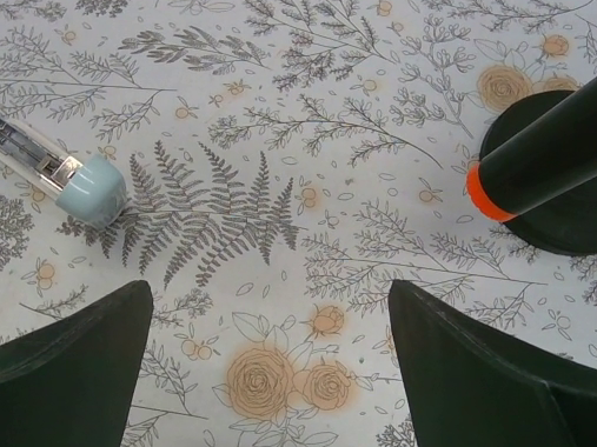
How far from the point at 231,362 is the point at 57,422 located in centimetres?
20.2

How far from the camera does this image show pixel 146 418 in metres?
0.27

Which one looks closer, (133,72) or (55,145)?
(55,145)

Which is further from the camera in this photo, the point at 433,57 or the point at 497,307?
the point at 433,57

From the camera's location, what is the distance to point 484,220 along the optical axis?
1.025 ft

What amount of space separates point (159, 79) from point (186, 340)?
18.4 cm

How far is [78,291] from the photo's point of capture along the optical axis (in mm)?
285

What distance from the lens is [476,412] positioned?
3.44 inches

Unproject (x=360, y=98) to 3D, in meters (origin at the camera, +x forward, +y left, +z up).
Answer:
(0.332, -0.044, 0.089)

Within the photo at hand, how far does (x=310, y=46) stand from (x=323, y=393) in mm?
240

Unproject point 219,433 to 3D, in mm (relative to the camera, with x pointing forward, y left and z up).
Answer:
(268, 47, -124)

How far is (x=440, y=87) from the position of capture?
1.106ft

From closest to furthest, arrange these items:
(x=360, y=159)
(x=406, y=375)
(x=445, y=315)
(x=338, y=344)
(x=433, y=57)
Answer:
(x=445, y=315), (x=406, y=375), (x=338, y=344), (x=360, y=159), (x=433, y=57)

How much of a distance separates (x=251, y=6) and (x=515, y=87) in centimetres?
20.2

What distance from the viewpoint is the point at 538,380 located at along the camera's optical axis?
7.3 cm

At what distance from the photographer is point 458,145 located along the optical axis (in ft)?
1.07

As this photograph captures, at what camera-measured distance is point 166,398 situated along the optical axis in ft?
0.89
